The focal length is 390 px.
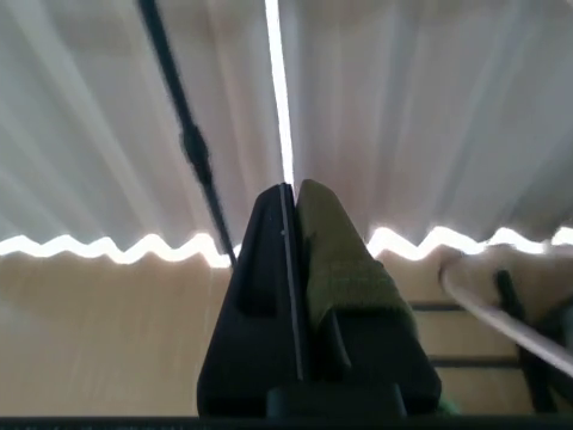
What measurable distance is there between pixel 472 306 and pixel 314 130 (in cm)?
68.3

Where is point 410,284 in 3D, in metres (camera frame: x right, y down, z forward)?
(0.359, 0.203, 1.164)

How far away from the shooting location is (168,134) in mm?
861

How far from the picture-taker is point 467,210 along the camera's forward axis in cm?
104.2

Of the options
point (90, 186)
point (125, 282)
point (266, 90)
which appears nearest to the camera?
point (266, 90)

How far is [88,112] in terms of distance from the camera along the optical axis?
81.1cm

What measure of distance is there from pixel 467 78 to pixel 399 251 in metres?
0.614

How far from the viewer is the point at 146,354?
114.2 cm

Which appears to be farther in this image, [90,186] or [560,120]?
[90,186]

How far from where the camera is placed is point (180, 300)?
122.4 centimetres

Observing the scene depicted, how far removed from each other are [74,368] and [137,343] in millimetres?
201

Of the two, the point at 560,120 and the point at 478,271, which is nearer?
the point at 560,120

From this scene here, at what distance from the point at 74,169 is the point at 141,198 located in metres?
0.183

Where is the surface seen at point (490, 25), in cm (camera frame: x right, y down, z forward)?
(32.1, -30.0, 63.3)

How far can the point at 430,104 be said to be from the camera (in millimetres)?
763

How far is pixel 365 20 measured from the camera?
2.064ft

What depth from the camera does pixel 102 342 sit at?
1169mm

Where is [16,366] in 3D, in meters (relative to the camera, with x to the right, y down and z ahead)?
(-0.833, 0.466, 1.151)

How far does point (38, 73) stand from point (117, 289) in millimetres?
746

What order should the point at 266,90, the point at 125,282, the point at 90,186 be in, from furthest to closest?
the point at 125,282
the point at 90,186
the point at 266,90

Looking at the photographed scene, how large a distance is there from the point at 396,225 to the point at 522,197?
0.999 feet

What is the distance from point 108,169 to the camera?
96.0 cm
